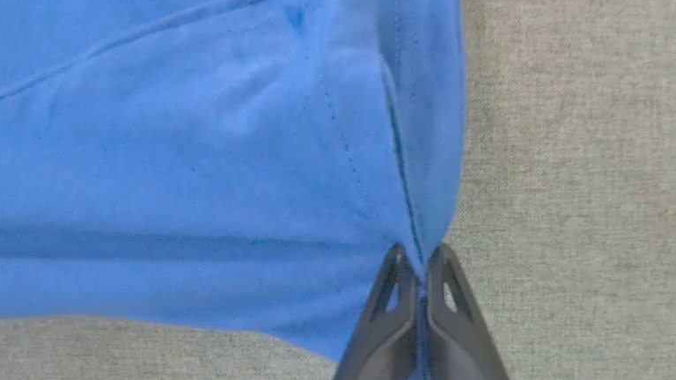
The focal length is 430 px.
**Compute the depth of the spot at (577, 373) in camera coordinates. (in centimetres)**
13.5 centimetres

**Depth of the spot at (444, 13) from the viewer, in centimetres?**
13.2 centimetres

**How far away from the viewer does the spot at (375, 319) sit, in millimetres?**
77 millimetres

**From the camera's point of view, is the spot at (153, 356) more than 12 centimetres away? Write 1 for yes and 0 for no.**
1

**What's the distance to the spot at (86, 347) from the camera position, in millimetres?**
166 millimetres

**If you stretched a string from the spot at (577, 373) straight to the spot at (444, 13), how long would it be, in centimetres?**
12.7 centimetres

